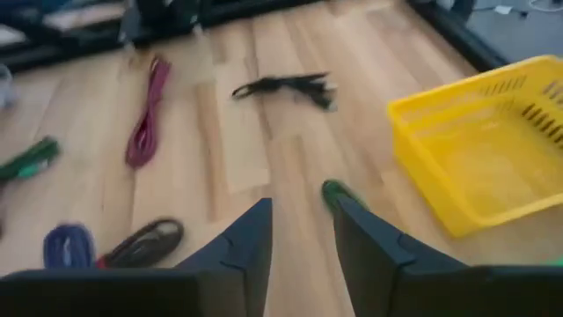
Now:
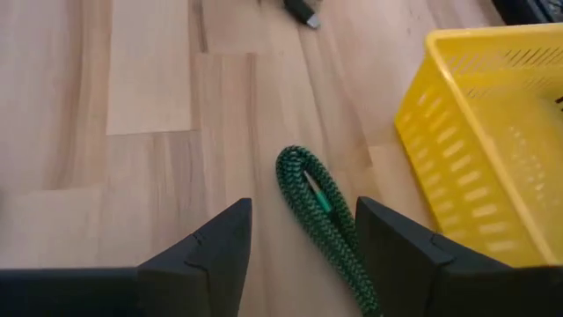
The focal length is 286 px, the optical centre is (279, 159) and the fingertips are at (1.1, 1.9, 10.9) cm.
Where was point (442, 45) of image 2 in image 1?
[399, 107]
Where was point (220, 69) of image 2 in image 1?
[281, 148]
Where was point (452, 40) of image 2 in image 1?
[404, 103]
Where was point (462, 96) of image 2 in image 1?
[414, 137]
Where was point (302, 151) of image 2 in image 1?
[335, 181]
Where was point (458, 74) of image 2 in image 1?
[414, 121]
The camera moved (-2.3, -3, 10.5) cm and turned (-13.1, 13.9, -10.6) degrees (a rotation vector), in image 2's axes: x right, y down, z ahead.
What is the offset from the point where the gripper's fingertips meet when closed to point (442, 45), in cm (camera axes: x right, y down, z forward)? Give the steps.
Match in image 1: (399, 107)
Lens distortion: small
Without the rotation = (399, 107) rotated by (13.1, -13.9, 10.6) degrees = (342, 59)
Parallax in x = 342 − 442 = -100 px
Pixels from centre = 342 − 279 = 63 px
Depth = (focal length × move right − pixels from centre × move ahead) / parallax = (286 × (-2.3) − 63 × 10.5) / (-100) = (-657.8 − 661.5) / (-100) = -1319.3 / (-100) = 13.2 cm
Right of the camera = (x − centre x) × depth / focal length = (442 − 279) × 13.2 / 286 = 7.5 cm
Down from the camera = (y − centre y) × depth / focal length = (45 − 159) × 13.2 / 286 = -5.3 cm
From the fingertips = (right, down, depth) − fingertips = (7.5, -5.3, 13.2) − (1.1, 1.9, 10.9) = (6.4, -7.2, 2.3) cm
Between the fingers? no
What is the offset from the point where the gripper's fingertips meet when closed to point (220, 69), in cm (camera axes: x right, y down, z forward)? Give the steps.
Match in image 1: (281, 148)
Lens distortion: small
Without the rotation = (281, 148) rotated by (13.1, -13.9, 10.6) degrees = (218, 73)
Parallax in y = 73 − 69 = 4 px, too small to triangulate
Depth by eye ≈ 16.7 cm
Right of the camera = (x − centre x) × depth / focal length = (220 − 279) × 16.7 / 286 = -3.4 cm
Down from the camera = (y − centre y) × depth / focal length = (69 − 159) × 16.7 / 286 = -5.3 cm
From the fingertips = (right, down, depth) − fingertips = (-3.4, -5.3, 16.7) − (1.1, 1.9, 10.9) = (-4.5, -7.2, 5.8) cm
Between the fingers? no
